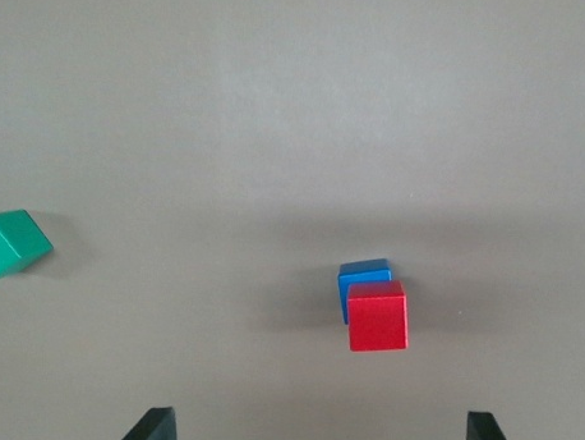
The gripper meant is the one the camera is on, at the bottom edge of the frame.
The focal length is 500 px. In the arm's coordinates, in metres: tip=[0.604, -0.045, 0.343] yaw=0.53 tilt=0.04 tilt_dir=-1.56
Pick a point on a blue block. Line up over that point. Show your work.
Blue block: at (376, 270)
Spot straight below the gripper: (350, 250)
Gap right in the image ≈ 0.025 m
Gap up in the image ≈ -0.012 m
Image right, in the arm's axes = (cos(yaw), sin(yaw)) = (cos(0.53), sin(0.53)) = (0.863, 0.506)
Image up, in the arm's axes = (-sin(yaw), cos(yaw)) = (-0.506, 0.863)
Move = gap right × image right + gap up × image up = 0.025 × (0.863, 0.506) + (-0.012) × (-0.506, 0.863) = (0.028, 0.002) m
New position = tip + move = (0.604, -0.045) + (0.028, 0.002) = (0.632, -0.043) m
Length of the move = √(0.028² + 0.002²) = 0.028 m
Lined up before moving (within 0.02 m)? 0.028 ≥ 0.02, so no
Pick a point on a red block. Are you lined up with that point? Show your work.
Red block: at (376, 303)
Spot straight below the gripper: (350, 250)
Gap right in the image ≈ 0.024 m
Gap up in the image ≈ -0.029 m
Image right, in the arm's axes = (cos(yaw), sin(yaw)) = (cos(0.53), sin(0.53)) = (0.863, 0.506)
Image up, in the arm's axes = (-sin(yaw), cos(yaw)) = (-0.506, 0.863)
Move = gap right × image right + gap up × image up = 0.024 × (0.863, 0.506) + (-0.029) × (-0.506, 0.863) = (0.035, -0.013) m
New position = tip + move = (0.604, -0.045) + (0.035, -0.013) = (0.639, -0.058) m
Length of the move = √(0.035² + (-0.013)²) = 0.037 m
Lined up (within 0.02 m)? 0.037 ≥ 0.02, so no
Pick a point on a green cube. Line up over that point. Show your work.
Green cube: at (4, 242)
Spot straight below the gripper: (350, 250)
Gap right in the image ≈ -0.322 m
Gap up in the image ≈ 0.017 m
Image right, in the arm's axes = (cos(yaw), sin(yaw)) = (cos(0.53), sin(0.53)) = (0.863, 0.506)
Image up, in the arm's axes = (-sin(yaw), cos(yaw)) = (-0.506, 0.863)
Move = gap right × image right + gap up × image up = -0.322 × (0.863, 0.506) + 0.017 × (-0.506, 0.863) = (-0.286, -0.148) m
New position = tip + move = (0.604, -0.045) + (-0.286, -0.148) = (0.318, -0.193) m
Length of the move = √((-0.286)² + (-0.148)²) = 0.322 m
Lined up before moving (within 0.02 m)? 0.322 ≥ 0.02, so no
